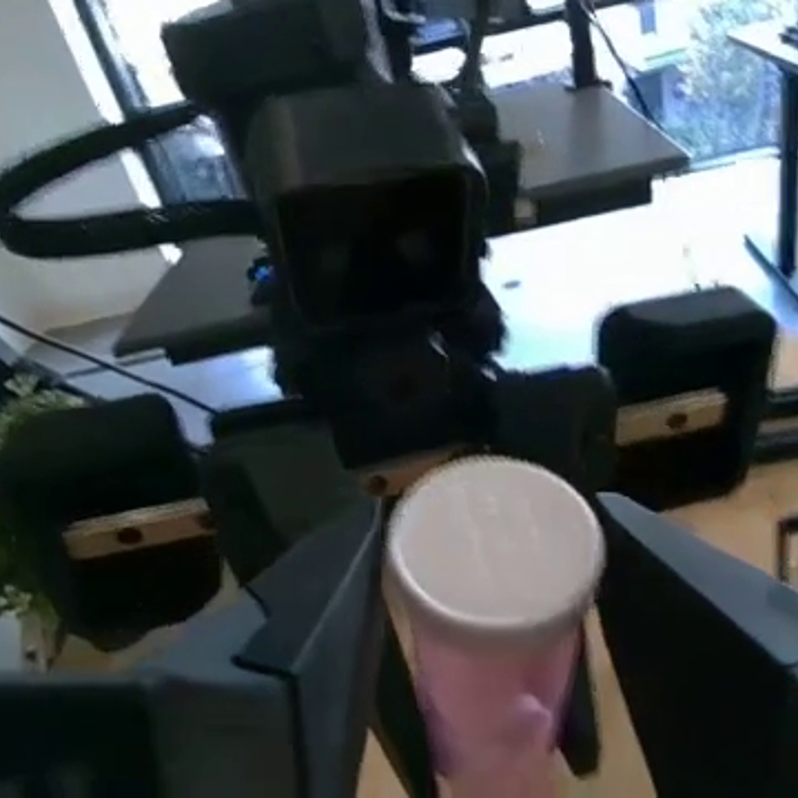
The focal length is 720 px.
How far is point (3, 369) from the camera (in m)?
0.55
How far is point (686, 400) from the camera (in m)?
0.19
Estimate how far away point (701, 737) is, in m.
0.07
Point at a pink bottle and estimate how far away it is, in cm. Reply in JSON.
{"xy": [493, 535], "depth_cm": 9.3}
